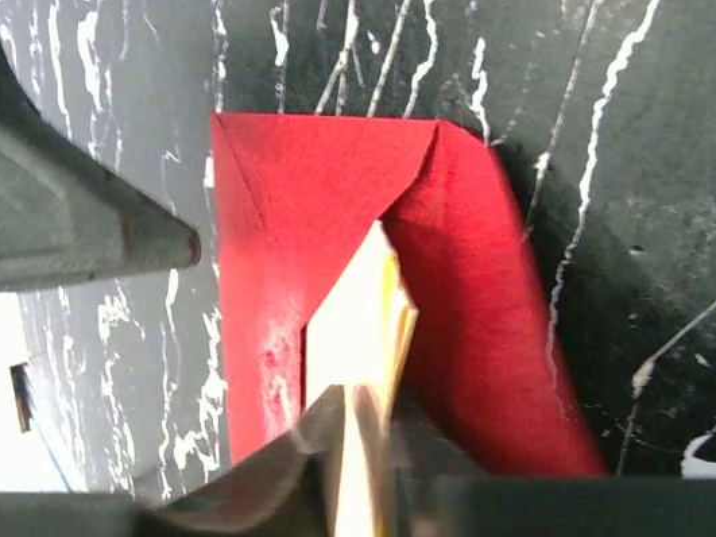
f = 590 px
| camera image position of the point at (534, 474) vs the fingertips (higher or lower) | lower |
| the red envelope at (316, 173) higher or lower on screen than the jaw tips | higher |
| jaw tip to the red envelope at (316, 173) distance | 6 cm |
